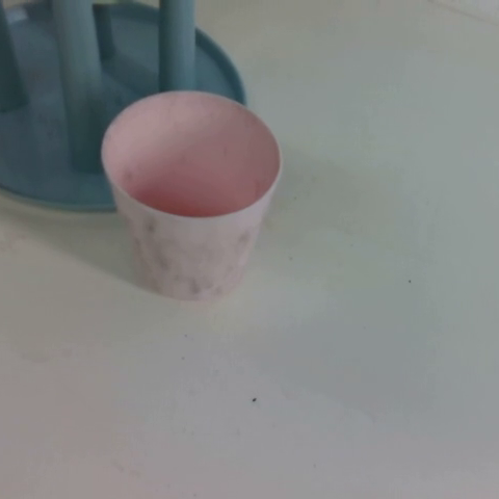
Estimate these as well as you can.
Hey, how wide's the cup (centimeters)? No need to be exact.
7cm.
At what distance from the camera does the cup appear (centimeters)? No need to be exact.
33cm.
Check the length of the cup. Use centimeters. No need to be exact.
10cm.
